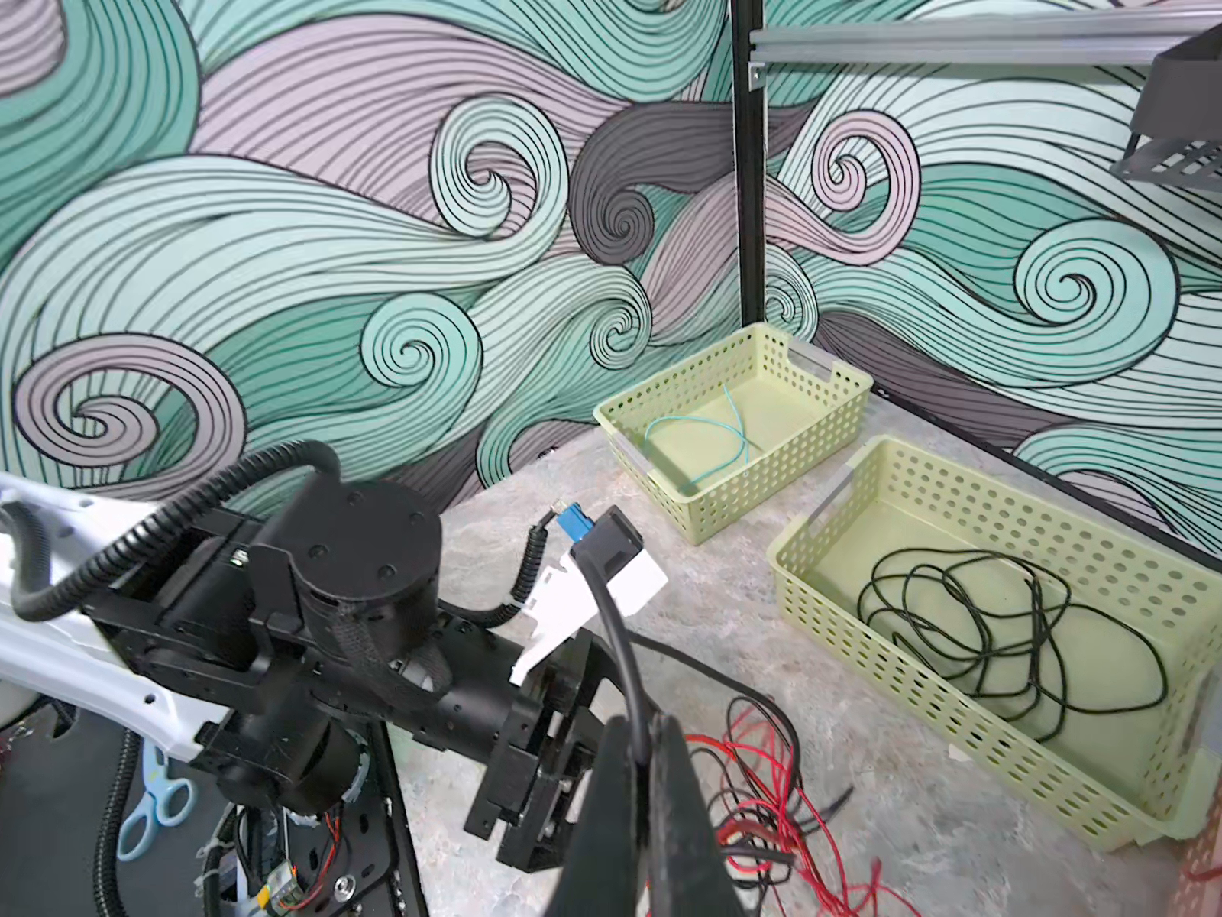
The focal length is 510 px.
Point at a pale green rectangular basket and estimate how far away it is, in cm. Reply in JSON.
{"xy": [889, 494], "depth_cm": 58.3}
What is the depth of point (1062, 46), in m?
0.428
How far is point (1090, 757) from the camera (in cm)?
39.7
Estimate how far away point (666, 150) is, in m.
0.679
